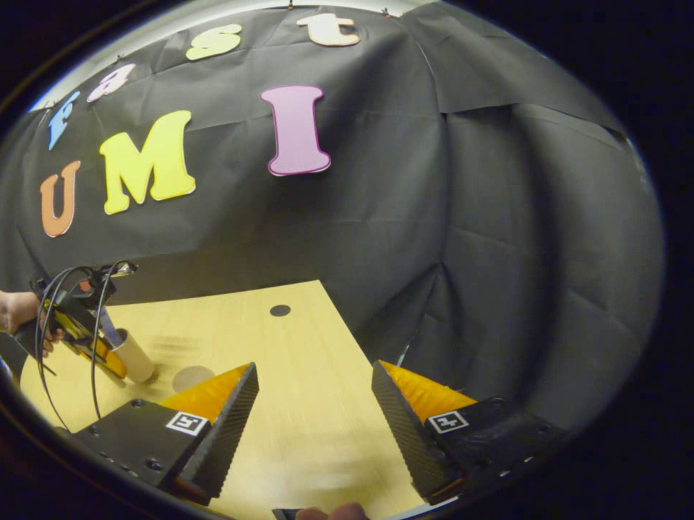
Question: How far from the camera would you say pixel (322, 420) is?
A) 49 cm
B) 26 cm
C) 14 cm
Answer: B) 26 cm

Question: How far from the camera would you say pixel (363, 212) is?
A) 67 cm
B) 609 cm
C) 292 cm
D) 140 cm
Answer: A) 67 cm

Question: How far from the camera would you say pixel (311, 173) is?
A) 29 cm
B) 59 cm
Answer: B) 59 cm

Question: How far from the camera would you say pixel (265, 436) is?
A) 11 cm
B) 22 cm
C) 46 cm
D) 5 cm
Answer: B) 22 cm

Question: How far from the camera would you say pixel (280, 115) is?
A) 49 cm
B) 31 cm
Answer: A) 49 cm

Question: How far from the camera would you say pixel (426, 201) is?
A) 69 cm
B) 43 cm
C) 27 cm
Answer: A) 69 cm

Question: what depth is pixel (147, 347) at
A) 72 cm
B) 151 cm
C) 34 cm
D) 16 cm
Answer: C) 34 cm

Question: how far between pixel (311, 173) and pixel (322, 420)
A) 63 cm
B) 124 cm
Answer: A) 63 cm

